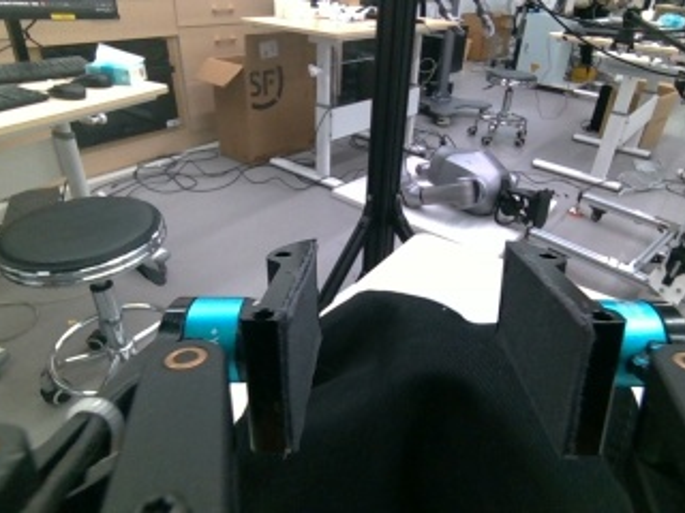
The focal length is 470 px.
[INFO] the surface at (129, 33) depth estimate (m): 2.25
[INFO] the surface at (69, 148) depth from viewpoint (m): 1.61
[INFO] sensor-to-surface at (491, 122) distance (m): 3.12
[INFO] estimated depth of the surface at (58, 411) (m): 1.17
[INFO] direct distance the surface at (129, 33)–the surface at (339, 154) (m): 1.19
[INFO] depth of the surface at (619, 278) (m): 1.69
